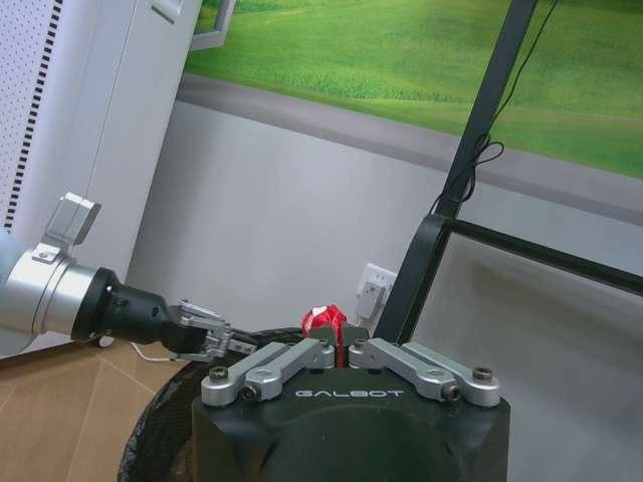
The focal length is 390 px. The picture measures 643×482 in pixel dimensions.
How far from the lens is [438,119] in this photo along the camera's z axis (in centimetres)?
88.9

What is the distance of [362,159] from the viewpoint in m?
0.96

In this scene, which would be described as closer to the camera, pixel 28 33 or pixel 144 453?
pixel 144 453

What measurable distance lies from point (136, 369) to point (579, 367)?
100.0cm

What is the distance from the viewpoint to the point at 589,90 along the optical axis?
0.78m

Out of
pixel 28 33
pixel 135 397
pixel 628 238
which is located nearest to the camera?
pixel 28 33

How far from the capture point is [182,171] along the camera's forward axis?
1.16 metres

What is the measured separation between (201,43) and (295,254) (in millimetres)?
678

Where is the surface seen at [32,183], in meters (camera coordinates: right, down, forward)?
(-0.516, -0.113, 0.707)

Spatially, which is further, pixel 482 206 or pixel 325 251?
pixel 325 251

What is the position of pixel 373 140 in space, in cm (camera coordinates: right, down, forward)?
(13.5, -25.4, 94.7)

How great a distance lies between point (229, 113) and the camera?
1102 millimetres

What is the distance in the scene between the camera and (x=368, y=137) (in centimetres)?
95.2

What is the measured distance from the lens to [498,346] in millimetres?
847

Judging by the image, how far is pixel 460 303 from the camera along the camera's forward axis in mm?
876

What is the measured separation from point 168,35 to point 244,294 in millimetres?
650

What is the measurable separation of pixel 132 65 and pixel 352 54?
50.6cm

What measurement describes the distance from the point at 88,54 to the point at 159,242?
603mm

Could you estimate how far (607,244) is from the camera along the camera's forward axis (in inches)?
30.29

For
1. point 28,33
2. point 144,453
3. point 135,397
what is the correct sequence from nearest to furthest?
point 144,453 < point 28,33 < point 135,397

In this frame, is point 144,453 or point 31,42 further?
point 31,42

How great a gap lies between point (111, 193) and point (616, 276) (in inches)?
36.18

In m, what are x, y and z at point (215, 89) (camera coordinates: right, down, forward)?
(-0.291, -0.445, 1.119)
